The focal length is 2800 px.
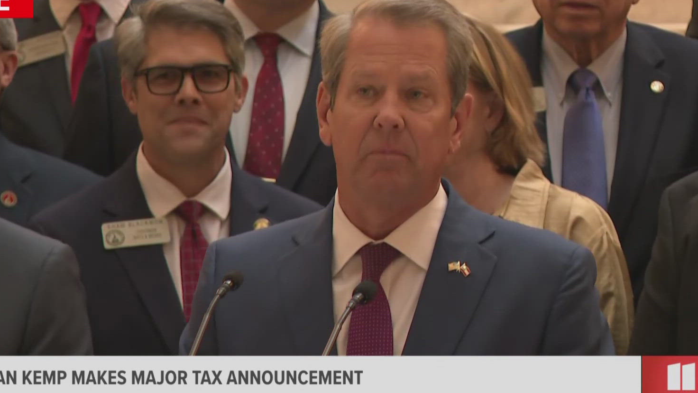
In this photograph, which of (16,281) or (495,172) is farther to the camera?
(495,172)

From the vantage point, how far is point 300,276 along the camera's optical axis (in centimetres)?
519

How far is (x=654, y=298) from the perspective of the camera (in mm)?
5970

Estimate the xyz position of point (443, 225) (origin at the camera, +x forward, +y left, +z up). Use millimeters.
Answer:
(5200, -176, -53)

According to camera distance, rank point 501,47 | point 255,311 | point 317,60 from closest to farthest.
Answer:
point 255,311 < point 501,47 < point 317,60

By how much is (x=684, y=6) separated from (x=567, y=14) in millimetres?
3553

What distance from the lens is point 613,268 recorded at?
6.55 meters

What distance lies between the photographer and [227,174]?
7.19 metres

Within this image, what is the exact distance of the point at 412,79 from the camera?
5.13m

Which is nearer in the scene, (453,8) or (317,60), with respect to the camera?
(453,8)

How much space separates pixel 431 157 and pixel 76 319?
916mm

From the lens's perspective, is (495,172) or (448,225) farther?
(495,172)

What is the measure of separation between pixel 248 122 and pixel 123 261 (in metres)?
1.19

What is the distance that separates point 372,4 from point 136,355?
1.34 metres

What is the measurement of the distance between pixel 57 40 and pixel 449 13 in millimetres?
3516

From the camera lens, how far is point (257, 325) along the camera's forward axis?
515 cm

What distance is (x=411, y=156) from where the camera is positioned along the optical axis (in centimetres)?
514

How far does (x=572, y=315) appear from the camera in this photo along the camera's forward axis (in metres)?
4.94

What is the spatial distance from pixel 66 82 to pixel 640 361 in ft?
11.1

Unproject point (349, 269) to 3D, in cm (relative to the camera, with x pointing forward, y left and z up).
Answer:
(523, 0, -14)

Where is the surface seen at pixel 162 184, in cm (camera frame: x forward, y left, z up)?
(709, 47, 3)

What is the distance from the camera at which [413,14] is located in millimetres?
5201

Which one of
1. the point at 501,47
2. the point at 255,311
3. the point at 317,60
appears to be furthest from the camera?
the point at 317,60
